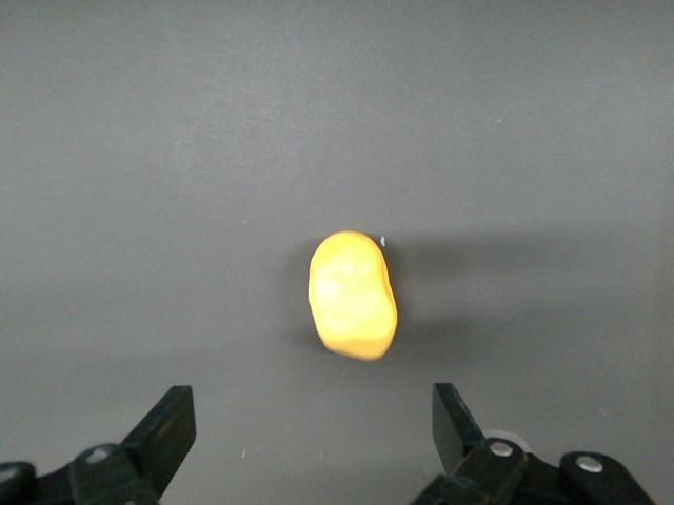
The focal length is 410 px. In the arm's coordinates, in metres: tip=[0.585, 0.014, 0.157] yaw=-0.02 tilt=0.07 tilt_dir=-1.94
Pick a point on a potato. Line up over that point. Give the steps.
Potato: at (353, 295)
Where the gripper would land: (329, 323)
Error right in the picture ≈ 0.017 m
Error up in the picture ≈ 0.019 m
Picture right, in the arm's axes = (cos(yaw), sin(yaw)) = (cos(-0.02), sin(-0.02)) = (1.000, -0.020)
Picture up, in the arm's axes = (-sin(yaw), cos(yaw)) = (0.020, 1.000)
Move = error right * picture right + error up * picture up = 0.017 * (1.000, -0.020) + 0.019 * (0.020, 1.000) = (0.017, 0.019) m
Goal = tip + move = (0.585, 0.014) + (0.017, 0.019) = (0.602, 0.033) m
Distance to move = sqrt(0.017^2 + 0.019^2) = 0.025 m
Lined up to begin with (within 0.02 m)? 0.025 >= 0.02, so no
